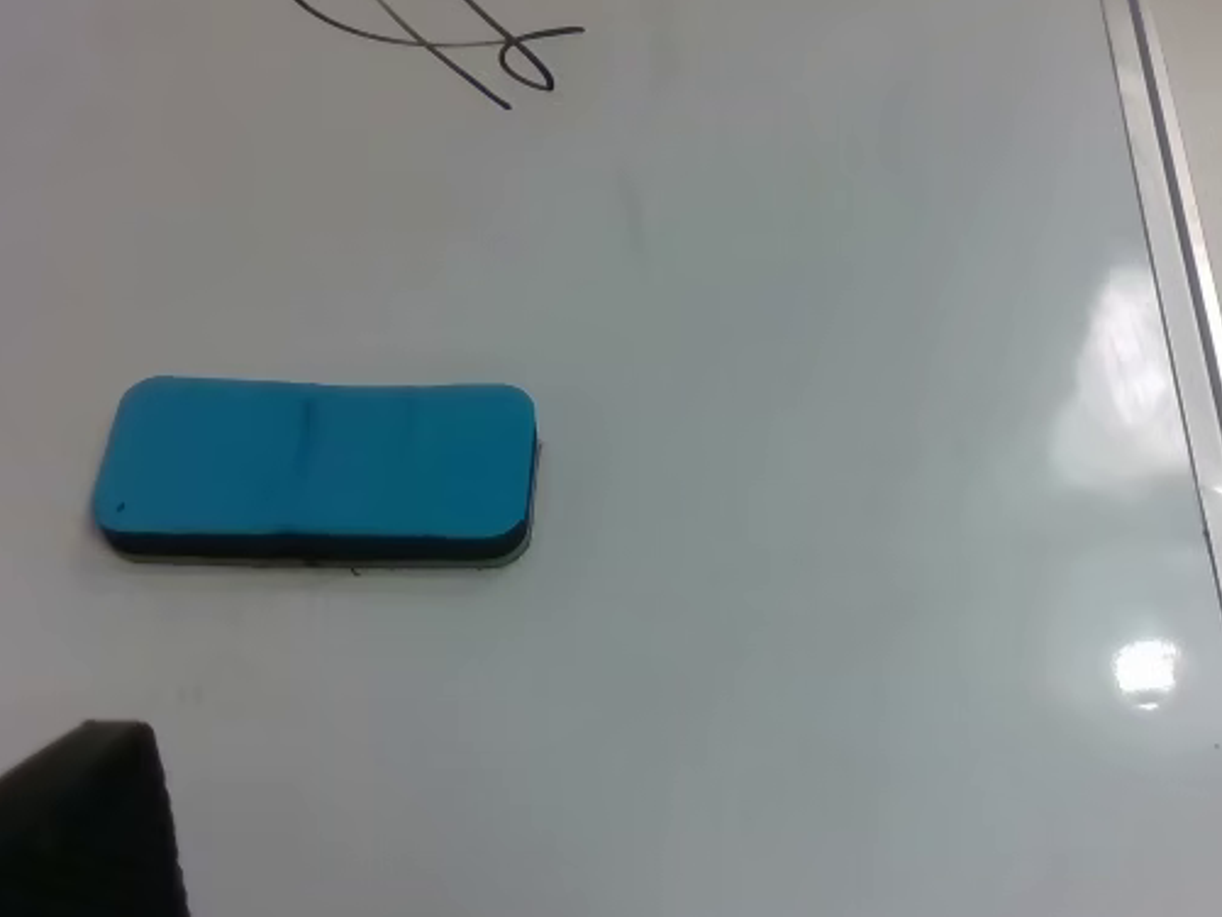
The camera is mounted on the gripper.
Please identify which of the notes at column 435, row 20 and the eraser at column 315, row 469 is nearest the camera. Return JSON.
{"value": "eraser"}
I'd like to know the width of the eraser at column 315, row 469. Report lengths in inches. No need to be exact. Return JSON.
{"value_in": 2}
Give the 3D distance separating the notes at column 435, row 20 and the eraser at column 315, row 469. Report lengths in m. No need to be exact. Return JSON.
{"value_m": 0.20}
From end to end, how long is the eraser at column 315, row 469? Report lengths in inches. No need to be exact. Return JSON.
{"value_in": 4}
